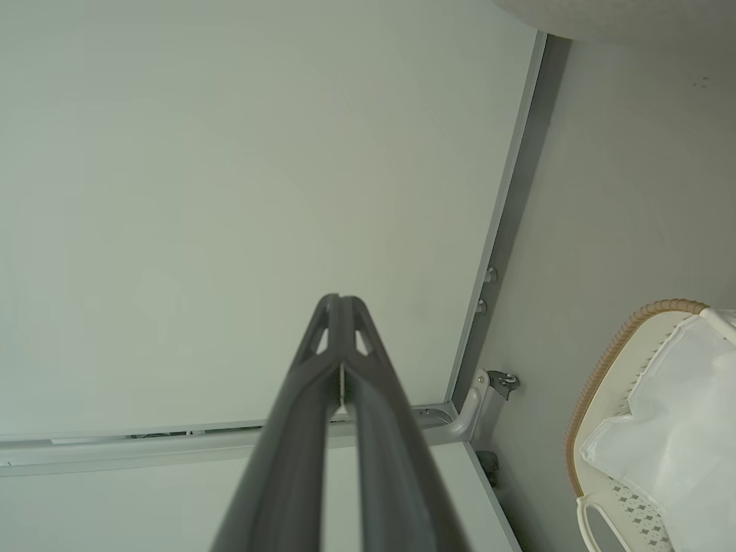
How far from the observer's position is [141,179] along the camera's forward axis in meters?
0.605

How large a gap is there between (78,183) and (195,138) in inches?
8.49

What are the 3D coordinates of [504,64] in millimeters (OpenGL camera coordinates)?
(222, 346, -632)

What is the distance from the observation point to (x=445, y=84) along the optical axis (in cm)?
63.2

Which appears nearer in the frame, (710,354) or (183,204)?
(710,354)

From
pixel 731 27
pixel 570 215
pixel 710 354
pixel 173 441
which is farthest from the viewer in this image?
pixel 173 441

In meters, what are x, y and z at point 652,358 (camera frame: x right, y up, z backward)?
(0.304, -0.089, -0.429)

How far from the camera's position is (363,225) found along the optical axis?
0.735 metres

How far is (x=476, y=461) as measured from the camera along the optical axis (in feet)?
2.908

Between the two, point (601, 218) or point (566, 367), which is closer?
point (601, 218)

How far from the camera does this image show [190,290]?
72.7 centimetres

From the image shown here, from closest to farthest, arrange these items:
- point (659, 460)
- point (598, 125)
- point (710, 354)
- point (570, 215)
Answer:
point (710, 354) < point (659, 460) < point (598, 125) < point (570, 215)

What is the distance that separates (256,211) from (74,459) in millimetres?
711

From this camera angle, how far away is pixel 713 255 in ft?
1.515

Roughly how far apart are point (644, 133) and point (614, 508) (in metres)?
0.483

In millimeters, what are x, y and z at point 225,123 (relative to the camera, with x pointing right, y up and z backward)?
(-234, 253, -596)

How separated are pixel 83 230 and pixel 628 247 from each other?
0.883 m

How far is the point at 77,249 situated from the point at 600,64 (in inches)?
36.68

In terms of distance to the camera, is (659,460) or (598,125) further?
(598,125)

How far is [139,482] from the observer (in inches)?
29.31

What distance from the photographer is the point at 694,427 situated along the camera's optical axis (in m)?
0.432

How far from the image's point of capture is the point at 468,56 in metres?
0.616

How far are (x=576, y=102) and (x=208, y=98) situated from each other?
1.984 feet
